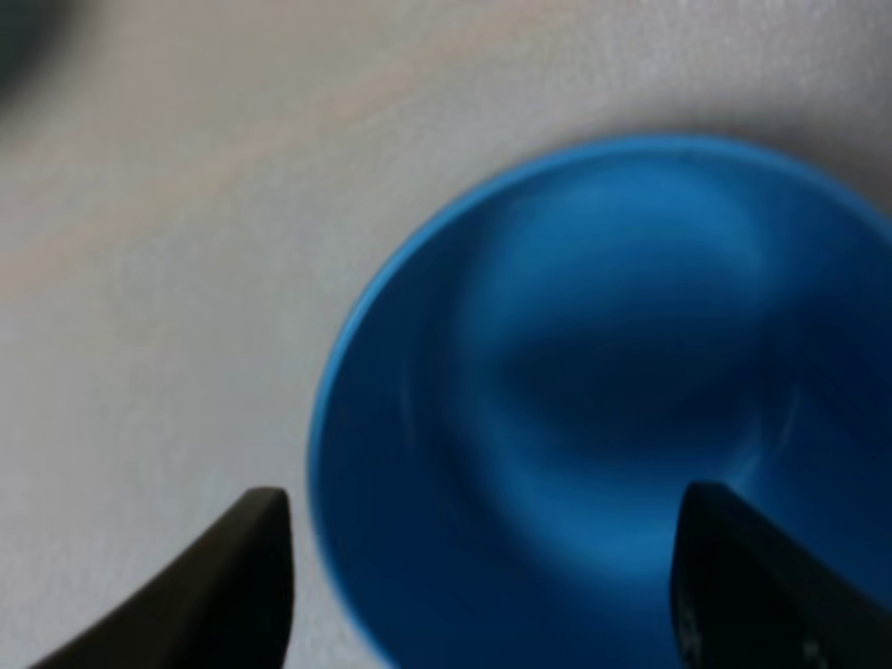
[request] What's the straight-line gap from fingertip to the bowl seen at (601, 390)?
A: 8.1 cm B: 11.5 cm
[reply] A
